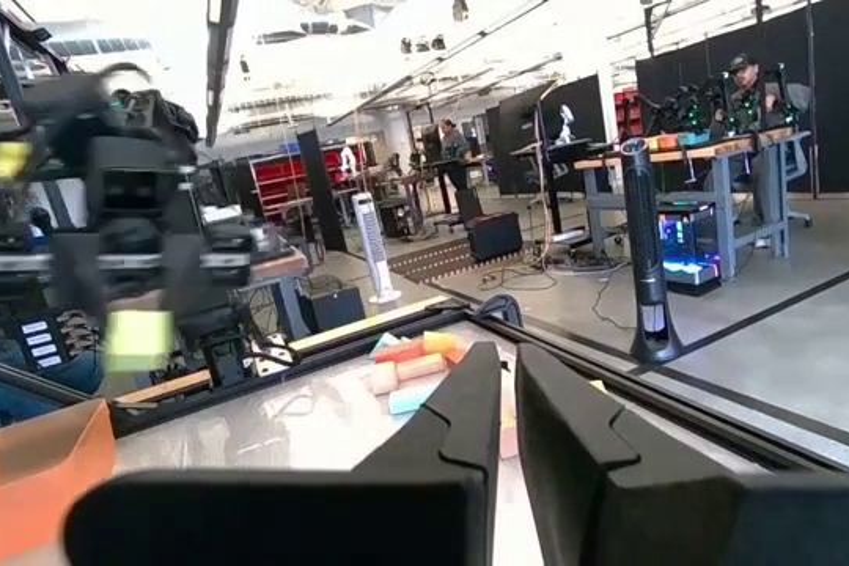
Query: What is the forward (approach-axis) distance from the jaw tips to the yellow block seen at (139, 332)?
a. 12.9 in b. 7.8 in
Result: b
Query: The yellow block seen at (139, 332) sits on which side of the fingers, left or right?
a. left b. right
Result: a
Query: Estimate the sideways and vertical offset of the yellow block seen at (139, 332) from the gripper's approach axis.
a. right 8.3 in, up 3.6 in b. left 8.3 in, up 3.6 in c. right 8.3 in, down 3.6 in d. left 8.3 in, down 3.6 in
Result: d
